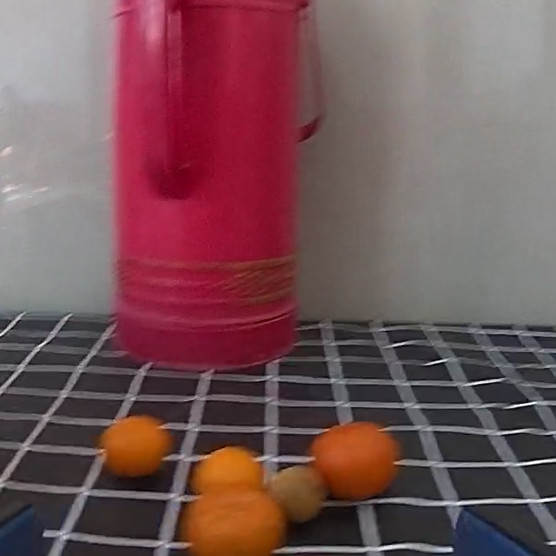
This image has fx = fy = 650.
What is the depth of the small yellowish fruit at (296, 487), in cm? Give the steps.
Real span ≈ 2.6 cm
Edge pixels: (282, 469), (318, 515)
Apparent span = √((318 − 282)² + (515 − 469)²) = 58 px
Distance from the camera = focal length × real span / apparent span = 650 × 2.6 / 58 = 29.1 cm
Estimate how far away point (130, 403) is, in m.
0.41
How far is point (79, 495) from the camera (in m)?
0.31
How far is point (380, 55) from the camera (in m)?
0.52
